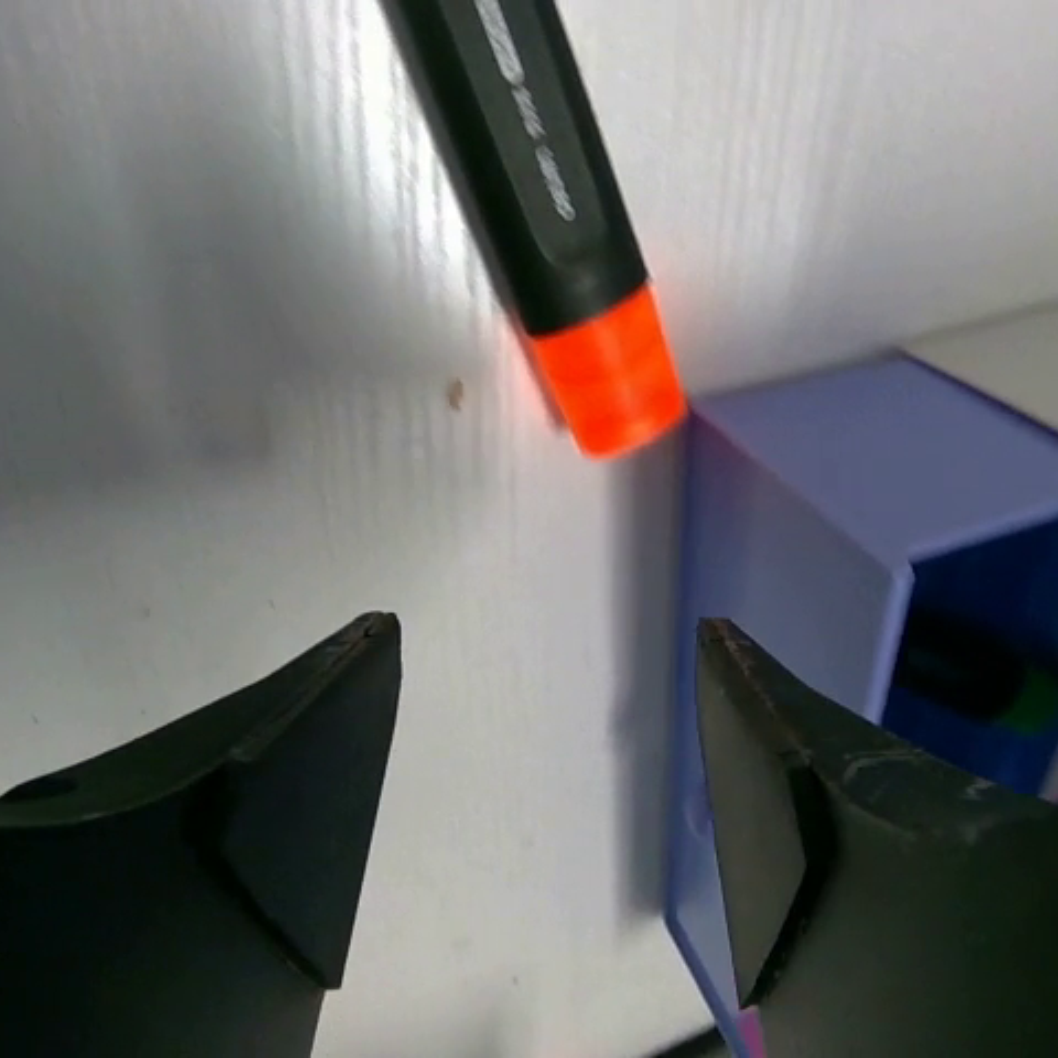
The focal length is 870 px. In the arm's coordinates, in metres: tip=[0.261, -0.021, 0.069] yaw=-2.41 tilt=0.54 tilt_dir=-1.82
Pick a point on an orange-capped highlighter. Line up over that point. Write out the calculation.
Orange-capped highlighter: pixel (525, 148)
Spot straight below the gripper: (436, 481)
Error right in the image ≈ 0.017 m
Error up in the image ≈ 0.070 m
Image right, in the arm's axes = (cos(yaw), sin(yaw)) = (cos(-2.41), sin(-2.41)) = (-0.744, -0.668)
Image up, in the arm's axes = (-sin(yaw), cos(yaw)) = (0.668, -0.744)
Move = error right * image right + error up * image up = 0.017 * (-0.744, -0.668) + 0.070 * (0.668, -0.744) = (0.034, -0.063) m
New position = tip + move = (0.261, -0.021) + (0.034, -0.063) = (0.295, -0.084) m
Length of the move = sqrt(0.034^2 + (-0.063)^2) = 0.072 m
Lined up before the move (within 0.02 m)? 0.072 >= 0.02, so no
